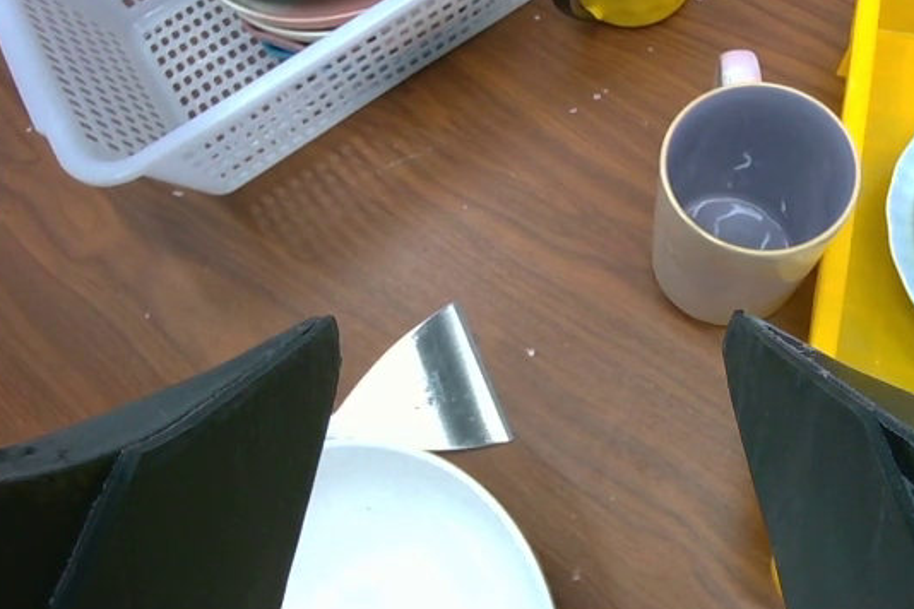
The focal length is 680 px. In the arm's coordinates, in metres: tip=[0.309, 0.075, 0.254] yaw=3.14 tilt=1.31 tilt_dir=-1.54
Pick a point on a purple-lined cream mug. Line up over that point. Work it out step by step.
Purple-lined cream mug: pixel (759, 168)
Spot straight below the gripper: (586, 462)
Error right in the image: about 0.098 m
Error up in the image: about 0.138 m
Image right, in the arm's axes = (cos(yaw), sin(yaw)) = (cos(3.14), sin(3.14)) = (-1.000, 0.002)
Image up, in the arm's axes = (-sin(yaw), cos(yaw)) = (-0.002, -1.000)
Move = error right * image right + error up * image up = 0.098 * (-1.000, 0.002) + 0.138 * (-0.002, -1.000) = (-0.098, -0.138) m
New position = tip + move = (0.309, 0.075) + (-0.098, -0.138) = (0.211, -0.063) m
Length of the move = sqrt((-0.098)^2 + (-0.138)^2) = 0.169 m
Already lined up (within 0.02 m)? 0.169 >= 0.02, so no
